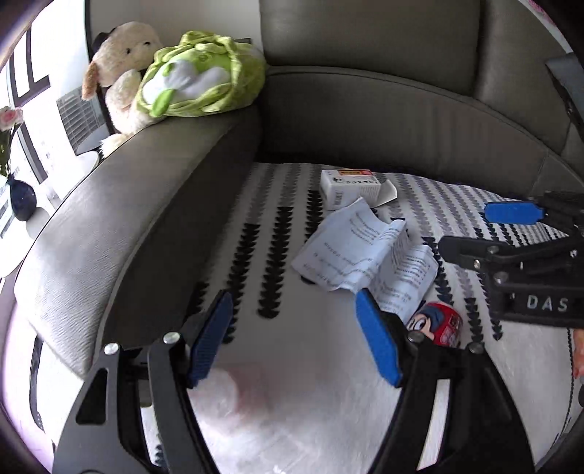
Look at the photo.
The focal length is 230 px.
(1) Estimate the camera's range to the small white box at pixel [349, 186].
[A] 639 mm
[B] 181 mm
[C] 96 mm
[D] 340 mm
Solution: [D] 340 mm
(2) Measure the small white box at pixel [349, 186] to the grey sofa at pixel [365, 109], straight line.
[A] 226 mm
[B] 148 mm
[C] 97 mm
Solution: [A] 226 mm
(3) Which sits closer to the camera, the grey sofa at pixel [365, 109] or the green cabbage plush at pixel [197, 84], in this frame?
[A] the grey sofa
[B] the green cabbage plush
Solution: [B] the green cabbage plush
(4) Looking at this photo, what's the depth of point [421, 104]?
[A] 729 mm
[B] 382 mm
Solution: [B] 382 mm
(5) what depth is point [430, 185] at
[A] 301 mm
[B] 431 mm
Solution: [B] 431 mm
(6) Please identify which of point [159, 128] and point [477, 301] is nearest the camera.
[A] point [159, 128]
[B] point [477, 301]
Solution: [B] point [477, 301]
